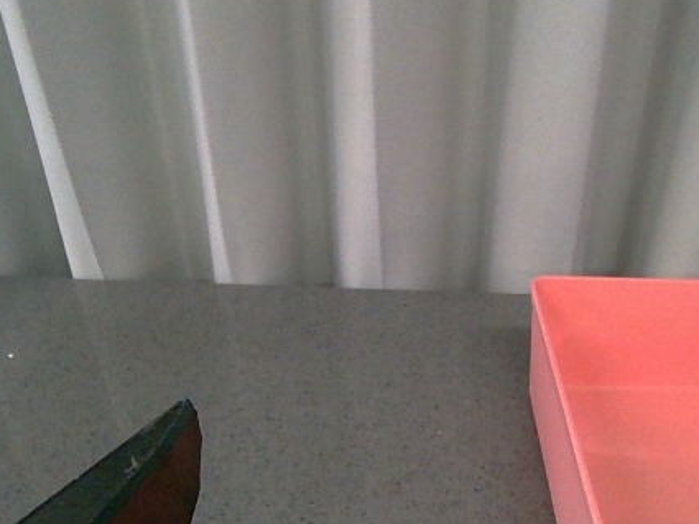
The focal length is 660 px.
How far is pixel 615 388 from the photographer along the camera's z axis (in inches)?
21.47

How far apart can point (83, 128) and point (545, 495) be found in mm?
544

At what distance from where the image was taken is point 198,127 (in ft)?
2.136

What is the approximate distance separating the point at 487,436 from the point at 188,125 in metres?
0.415

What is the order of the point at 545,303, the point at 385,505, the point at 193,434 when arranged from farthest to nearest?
1. the point at 545,303
2. the point at 385,505
3. the point at 193,434

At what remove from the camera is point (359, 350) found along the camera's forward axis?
24.28 inches

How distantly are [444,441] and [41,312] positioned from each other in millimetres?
447

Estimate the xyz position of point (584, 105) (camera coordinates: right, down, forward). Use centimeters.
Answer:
(21.8, -14.5, 59.3)

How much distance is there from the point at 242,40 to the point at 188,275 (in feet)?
0.956

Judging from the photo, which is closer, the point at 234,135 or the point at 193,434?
the point at 193,434

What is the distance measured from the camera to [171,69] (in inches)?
25.92

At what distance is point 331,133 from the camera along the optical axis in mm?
658

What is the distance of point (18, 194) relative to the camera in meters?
0.749

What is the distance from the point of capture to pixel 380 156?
0.635 m

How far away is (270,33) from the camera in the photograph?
0.622 metres

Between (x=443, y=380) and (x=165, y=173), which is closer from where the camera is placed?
(x=443, y=380)

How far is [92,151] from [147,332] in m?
0.192

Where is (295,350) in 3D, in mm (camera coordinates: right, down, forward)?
(-50, 84, 622)

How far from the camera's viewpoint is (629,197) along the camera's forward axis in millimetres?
678

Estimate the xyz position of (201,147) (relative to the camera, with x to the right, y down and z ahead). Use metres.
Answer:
(-0.144, -0.113, 0.660)

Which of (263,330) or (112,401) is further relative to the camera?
(263,330)

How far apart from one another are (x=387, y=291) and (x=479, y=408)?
0.209 metres

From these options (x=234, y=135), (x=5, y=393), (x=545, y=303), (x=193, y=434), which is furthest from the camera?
(x=234, y=135)
